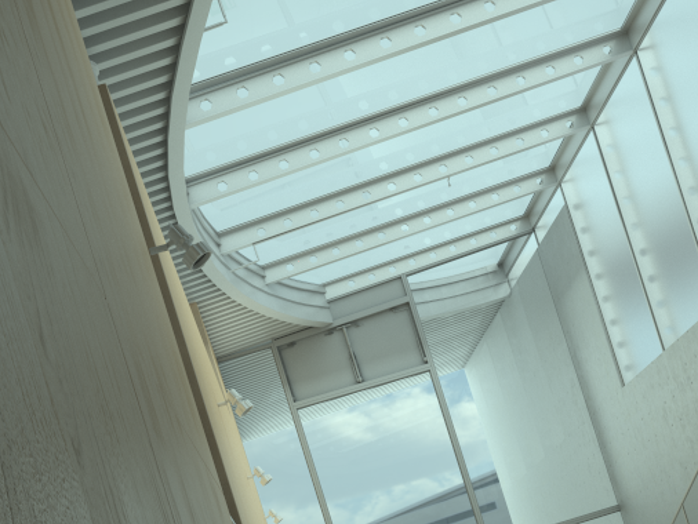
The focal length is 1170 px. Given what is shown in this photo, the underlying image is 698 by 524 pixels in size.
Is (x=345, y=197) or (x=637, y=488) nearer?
(x=345, y=197)

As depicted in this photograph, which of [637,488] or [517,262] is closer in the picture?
[637,488]

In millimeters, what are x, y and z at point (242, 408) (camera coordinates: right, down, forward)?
(-695, 930, 7662)

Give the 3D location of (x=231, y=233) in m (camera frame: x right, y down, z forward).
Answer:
(-1.26, -0.26, 13.23)

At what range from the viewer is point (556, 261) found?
16.1 metres

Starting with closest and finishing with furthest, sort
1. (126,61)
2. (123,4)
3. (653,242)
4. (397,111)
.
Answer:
1. (123,4)
2. (126,61)
3. (397,111)
4. (653,242)

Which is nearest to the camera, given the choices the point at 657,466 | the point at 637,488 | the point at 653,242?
the point at 653,242

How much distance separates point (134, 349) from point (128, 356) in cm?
17

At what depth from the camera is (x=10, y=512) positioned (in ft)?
2.36

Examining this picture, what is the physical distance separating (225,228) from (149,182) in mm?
3099

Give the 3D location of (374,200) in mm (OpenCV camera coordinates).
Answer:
(283, -617, 13374)

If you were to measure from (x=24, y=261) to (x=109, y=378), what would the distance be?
1.43ft

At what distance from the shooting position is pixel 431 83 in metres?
11.6

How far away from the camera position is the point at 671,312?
12533mm

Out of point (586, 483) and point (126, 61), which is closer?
point (126, 61)

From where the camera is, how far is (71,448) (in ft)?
3.43

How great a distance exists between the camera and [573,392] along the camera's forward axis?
16.3m

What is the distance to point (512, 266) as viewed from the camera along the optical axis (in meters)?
16.8

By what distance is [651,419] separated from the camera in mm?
13714

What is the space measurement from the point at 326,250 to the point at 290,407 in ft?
7.75

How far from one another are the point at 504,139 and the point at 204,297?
371 centimetres

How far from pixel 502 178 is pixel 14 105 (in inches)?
542

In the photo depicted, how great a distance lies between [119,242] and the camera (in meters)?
2.78
